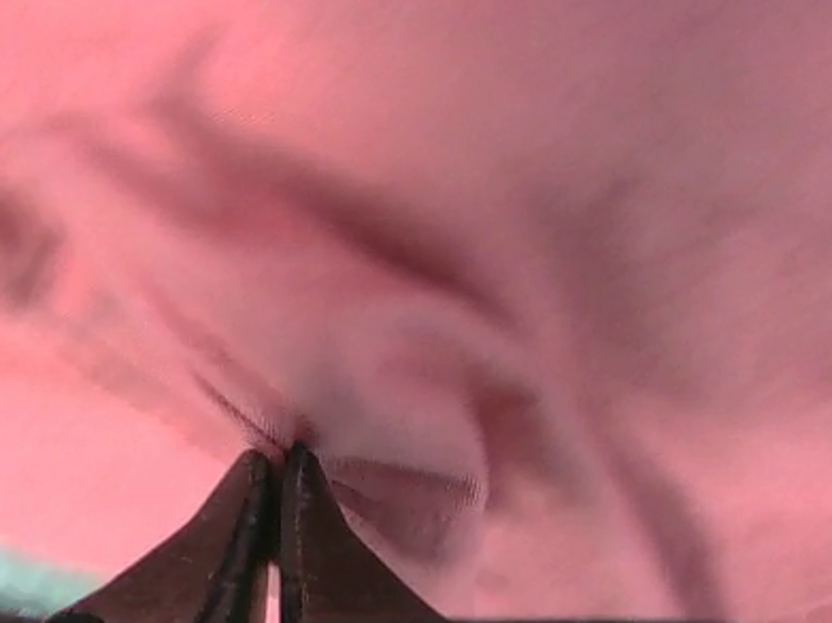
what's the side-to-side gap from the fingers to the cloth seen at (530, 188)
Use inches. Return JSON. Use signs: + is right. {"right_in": 1.4}
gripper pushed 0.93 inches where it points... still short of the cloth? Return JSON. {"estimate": false}
